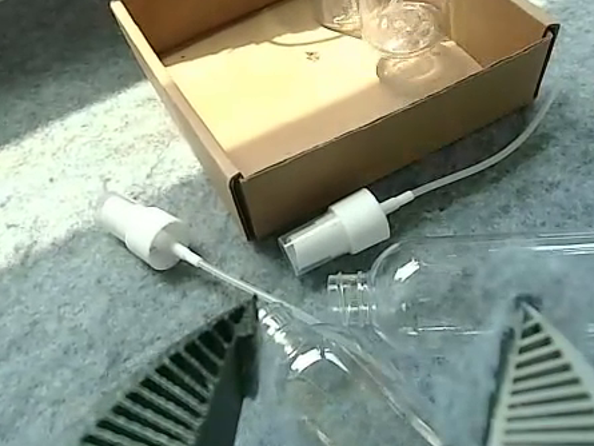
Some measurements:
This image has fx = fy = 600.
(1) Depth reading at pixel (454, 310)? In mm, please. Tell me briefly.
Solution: 229 millimetres, roughly.
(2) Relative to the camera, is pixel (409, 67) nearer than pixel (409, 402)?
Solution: Nope
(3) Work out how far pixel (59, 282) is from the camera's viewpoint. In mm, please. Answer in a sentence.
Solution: Its depth is about 260 millimetres.
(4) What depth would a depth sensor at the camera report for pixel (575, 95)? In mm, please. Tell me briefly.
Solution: Somewhere near 287 millimetres.
